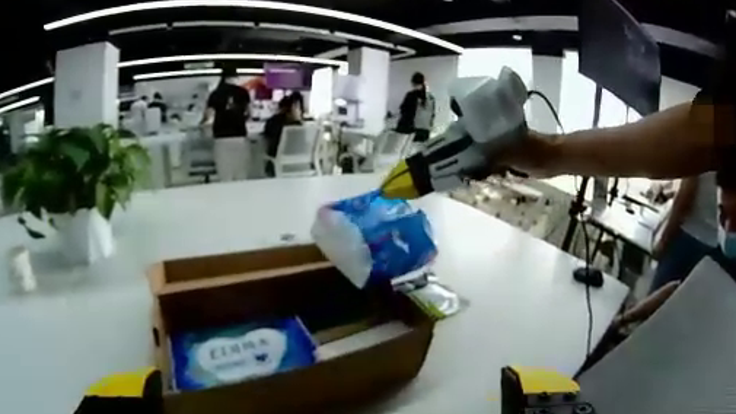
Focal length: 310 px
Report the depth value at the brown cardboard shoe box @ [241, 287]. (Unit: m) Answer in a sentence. The brown cardboard shoe box @ [241, 287] has a depth from the camera of 0.367 m.
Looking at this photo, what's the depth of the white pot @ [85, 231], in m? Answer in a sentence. The photo places the white pot @ [85, 231] at a depth of 0.486 m.
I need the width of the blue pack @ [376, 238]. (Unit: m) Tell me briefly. Edge to edge, the blue pack @ [376, 238] spans 0.117 m.
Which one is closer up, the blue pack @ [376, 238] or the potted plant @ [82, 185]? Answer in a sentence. The nearer to the camera, of the blue pack @ [376, 238] and the potted plant @ [82, 185], is the blue pack.
